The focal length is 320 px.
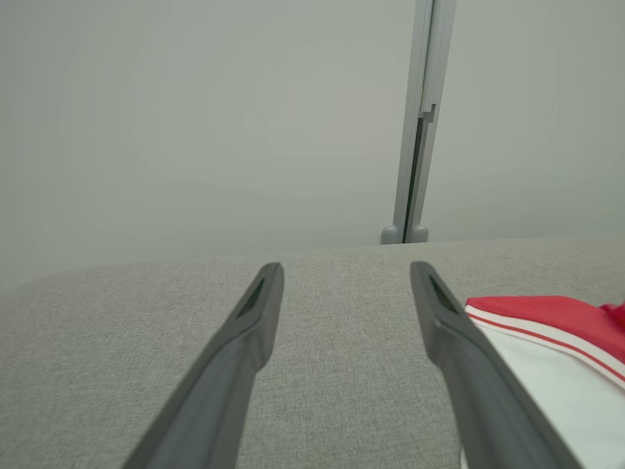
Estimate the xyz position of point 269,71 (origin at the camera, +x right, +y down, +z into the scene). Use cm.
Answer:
(-7.4, -28.7, 58.8)

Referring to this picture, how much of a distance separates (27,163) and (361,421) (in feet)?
2.499

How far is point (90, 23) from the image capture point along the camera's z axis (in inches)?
21.56

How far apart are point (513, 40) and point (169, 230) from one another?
0.783 metres

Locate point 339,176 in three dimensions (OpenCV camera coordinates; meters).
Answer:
(0.058, -0.122, 0.680)

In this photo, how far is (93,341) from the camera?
0.275 m

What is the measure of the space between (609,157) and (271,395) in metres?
0.899

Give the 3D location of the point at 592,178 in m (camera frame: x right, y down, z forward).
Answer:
(0.672, -0.137, 0.685)

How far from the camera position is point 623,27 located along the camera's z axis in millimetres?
541

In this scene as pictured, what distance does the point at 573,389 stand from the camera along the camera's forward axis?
181mm

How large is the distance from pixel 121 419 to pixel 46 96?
62.2 centimetres

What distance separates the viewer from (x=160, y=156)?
65.0 cm

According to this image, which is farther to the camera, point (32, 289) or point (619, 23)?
point (619, 23)

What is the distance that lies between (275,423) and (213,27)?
598 mm

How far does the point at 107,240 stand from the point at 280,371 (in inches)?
25.64

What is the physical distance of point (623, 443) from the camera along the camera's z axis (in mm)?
151

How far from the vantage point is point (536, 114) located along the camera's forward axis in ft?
2.039

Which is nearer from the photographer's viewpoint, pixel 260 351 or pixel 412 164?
pixel 260 351

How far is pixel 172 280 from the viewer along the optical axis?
36.0 centimetres

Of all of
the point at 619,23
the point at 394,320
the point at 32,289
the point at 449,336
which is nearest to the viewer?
the point at 449,336

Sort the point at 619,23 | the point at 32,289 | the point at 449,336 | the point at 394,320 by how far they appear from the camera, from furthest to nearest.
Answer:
the point at 619,23 > the point at 32,289 > the point at 394,320 > the point at 449,336

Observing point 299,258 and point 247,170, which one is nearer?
point 299,258

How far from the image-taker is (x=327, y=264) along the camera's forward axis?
0.373 meters
